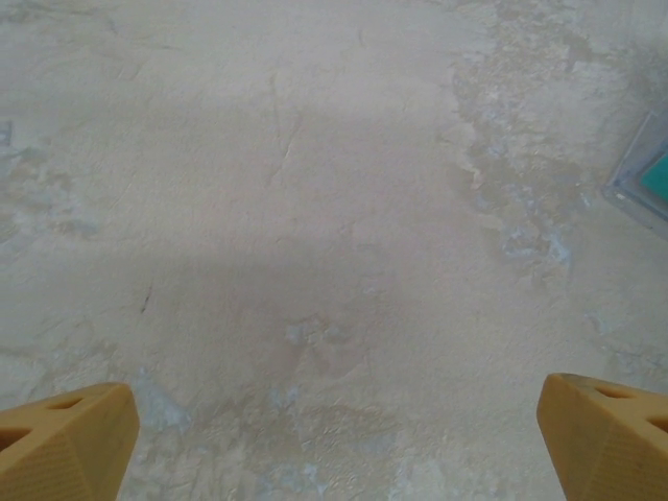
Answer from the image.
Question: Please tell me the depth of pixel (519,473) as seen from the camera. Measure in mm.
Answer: About 184 mm

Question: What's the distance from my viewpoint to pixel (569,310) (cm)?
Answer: About 22.0 cm

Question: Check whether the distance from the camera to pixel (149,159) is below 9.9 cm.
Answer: No

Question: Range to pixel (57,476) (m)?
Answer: About 0.071 m

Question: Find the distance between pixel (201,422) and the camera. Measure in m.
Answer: About 0.178 m

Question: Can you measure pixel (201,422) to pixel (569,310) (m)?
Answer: About 0.196 m

